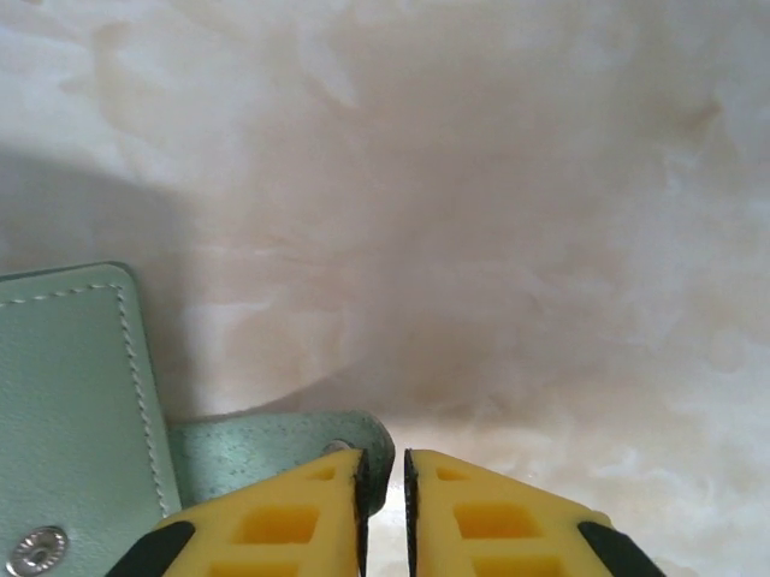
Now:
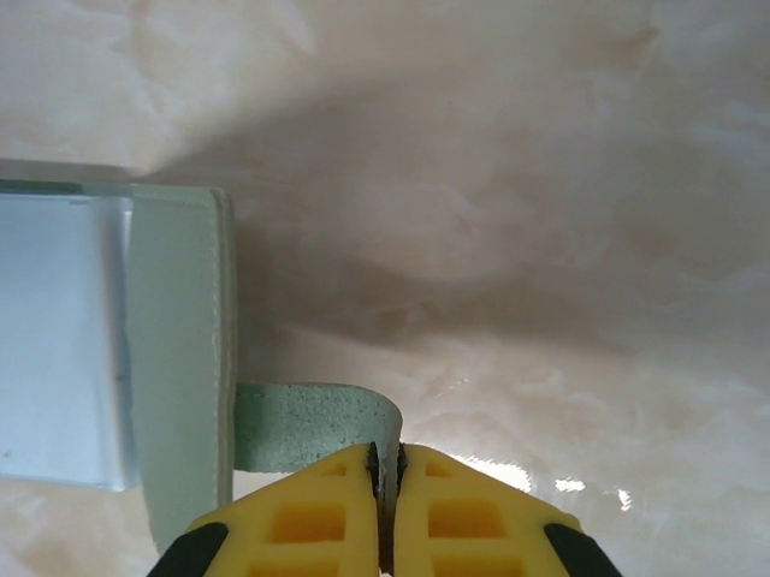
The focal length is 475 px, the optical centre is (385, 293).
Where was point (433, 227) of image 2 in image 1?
[502, 310]
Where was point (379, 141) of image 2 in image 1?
[439, 214]
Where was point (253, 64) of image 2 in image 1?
[275, 119]
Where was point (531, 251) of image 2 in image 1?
[605, 329]
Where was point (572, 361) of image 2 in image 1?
[646, 438]
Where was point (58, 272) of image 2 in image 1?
out of view
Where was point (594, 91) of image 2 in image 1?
[664, 165]
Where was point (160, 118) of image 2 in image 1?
[140, 183]
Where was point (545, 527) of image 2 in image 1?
on the gripper
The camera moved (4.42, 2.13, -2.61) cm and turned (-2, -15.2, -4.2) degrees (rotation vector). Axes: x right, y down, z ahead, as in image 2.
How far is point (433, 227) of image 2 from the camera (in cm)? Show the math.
In image 1: (502, 310)
Lens distortion: small
Corrected for the turn = (502, 310) rotated by (2, 15.2, 4.2) degrees = (647, 309)
Shift in x = 647 - 433 = 214 px
Pixels from centre = 647 - 385 = 262 px
Depth = (focal length × move right - pixels from centre × move ahead) / shift = (475 × 4.42 - 262 × (-2.61)) / 214 = (2099.5 - (-683.82)) / 214 = 2783.32 / 214 = 13.0 cm
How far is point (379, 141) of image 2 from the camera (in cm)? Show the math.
In image 1: (439, 214)
Lens distortion: small
Corrected for the turn = (439, 214) rotated by (2, 15.2, 4.2) degrees = (582, 200)
Shift in x = 582 - 379 = 203 px
Pixels from centre = 582 - 385 = 197 px
Depth = (focal length × move right - pixels from centre × move ahead) / shift = (475 × 4.42 - 197 × (-2.61)) / 203 = (2099.5 - (-514.17)) / 203 = 2613.67 / 203 = 12.9 cm
